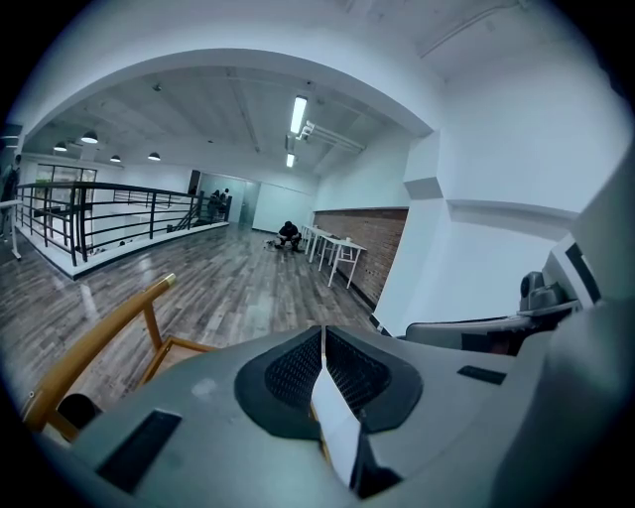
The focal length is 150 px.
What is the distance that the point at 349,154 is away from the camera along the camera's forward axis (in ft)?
11.03

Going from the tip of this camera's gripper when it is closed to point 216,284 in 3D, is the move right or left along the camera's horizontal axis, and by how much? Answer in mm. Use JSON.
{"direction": "left", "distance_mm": 1256}

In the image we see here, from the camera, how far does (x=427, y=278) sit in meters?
1.20

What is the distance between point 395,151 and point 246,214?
4761mm

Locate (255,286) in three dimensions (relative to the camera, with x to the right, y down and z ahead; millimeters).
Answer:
(-835, 421, 1822)

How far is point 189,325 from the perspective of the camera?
892 millimetres

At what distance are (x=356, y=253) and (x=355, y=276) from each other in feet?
1.31

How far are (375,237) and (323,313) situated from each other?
1368 millimetres

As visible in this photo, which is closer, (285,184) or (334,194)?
(334,194)

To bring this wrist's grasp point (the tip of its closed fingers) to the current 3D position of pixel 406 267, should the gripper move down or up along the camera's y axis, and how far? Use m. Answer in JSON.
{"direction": "down", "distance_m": 0.084}

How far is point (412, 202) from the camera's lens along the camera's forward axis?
142.0 cm

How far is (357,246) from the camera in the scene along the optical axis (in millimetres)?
2484

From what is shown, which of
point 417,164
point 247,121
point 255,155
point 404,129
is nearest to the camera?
point 417,164

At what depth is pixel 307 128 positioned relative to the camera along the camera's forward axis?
242.1 cm

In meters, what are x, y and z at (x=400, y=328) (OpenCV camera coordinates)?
(0.782, 0.740, 1.286)

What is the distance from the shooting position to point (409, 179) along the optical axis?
128.9cm

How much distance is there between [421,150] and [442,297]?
4.652 feet

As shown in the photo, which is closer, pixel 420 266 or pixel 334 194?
pixel 420 266

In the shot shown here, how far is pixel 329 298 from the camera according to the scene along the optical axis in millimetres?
2050

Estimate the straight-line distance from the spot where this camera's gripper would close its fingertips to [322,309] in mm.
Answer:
1741

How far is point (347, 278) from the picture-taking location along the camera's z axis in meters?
2.81

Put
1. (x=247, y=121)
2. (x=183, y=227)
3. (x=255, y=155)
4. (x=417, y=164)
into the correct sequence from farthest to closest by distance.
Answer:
(x=255, y=155) > (x=183, y=227) > (x=247, y=121) > (x=417, y=164)

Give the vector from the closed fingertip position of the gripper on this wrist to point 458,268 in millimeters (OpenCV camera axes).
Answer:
(1190, 75, 921)

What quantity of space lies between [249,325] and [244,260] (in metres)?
1.67

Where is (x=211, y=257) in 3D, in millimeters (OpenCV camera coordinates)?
(-1869, 67, 2265)

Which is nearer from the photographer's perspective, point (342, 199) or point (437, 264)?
point (437, 264)

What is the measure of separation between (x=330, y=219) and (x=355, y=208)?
1.54 m
